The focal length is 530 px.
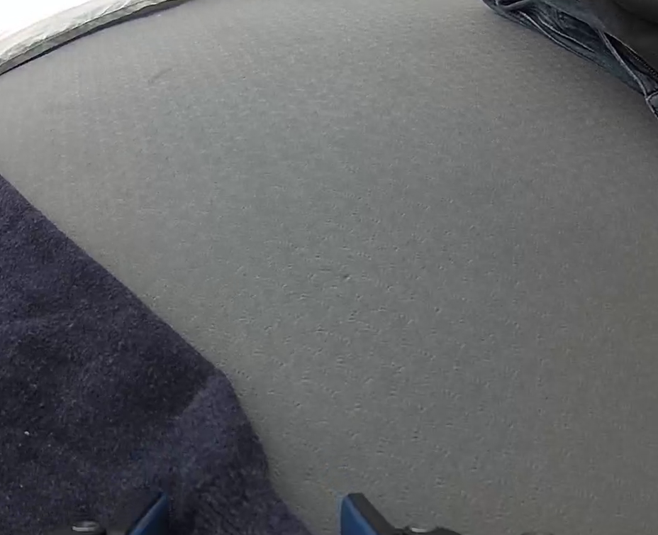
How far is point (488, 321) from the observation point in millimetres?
211

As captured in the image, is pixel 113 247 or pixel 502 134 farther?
pixel 502 134

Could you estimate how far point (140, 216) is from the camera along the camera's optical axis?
27.4 centimetres

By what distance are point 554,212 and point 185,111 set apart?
24.3 centimetres

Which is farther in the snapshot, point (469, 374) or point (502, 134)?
point (502, 134)

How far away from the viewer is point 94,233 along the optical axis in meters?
0.268

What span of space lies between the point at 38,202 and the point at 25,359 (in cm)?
16.2

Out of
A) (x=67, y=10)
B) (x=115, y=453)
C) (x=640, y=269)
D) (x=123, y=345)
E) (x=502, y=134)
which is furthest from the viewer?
(x=67, y=10)

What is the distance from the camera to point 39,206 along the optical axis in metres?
0.293

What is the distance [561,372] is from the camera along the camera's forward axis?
193 millimetres

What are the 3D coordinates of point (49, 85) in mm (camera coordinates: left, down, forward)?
(247, -181, 423)

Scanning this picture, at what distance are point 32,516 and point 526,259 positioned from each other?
227 millimetres

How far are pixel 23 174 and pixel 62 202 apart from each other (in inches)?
2.58

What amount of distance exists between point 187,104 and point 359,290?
20.9cm

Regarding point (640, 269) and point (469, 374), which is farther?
point (640, 269)

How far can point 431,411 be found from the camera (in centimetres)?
18.6

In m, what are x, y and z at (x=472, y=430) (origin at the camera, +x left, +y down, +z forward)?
(-0.053, 0.056, 0.179)

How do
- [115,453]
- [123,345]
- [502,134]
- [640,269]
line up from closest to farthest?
[115,453] < [123,345] < [640,269] < [502,134]

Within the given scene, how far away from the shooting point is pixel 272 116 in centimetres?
32.8

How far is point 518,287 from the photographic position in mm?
223

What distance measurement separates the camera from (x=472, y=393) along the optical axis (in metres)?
0.189

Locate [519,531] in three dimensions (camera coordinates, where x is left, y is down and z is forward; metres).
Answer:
(-0.066, 0.083, 0.152)

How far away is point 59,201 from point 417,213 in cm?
20.9
